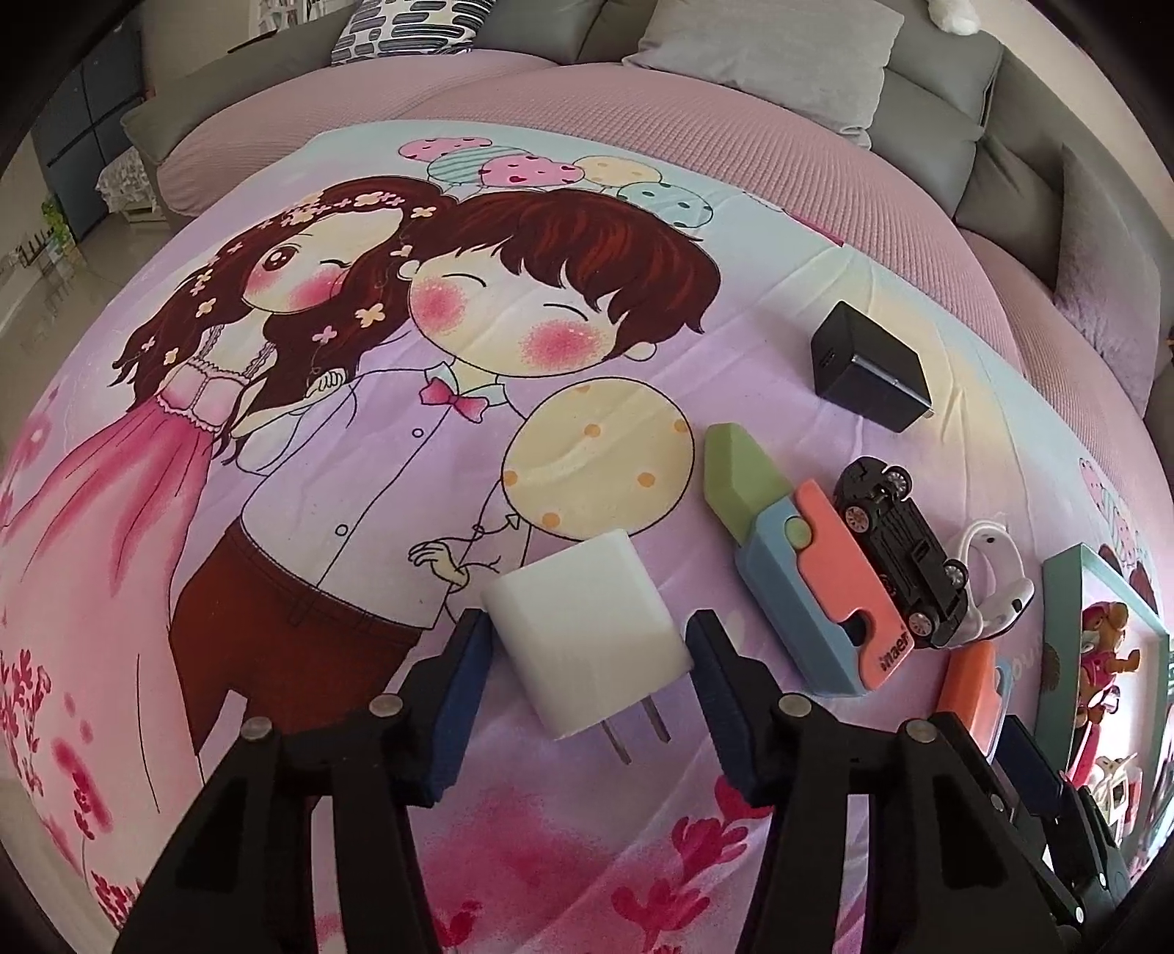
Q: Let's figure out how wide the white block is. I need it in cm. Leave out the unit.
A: 4.1
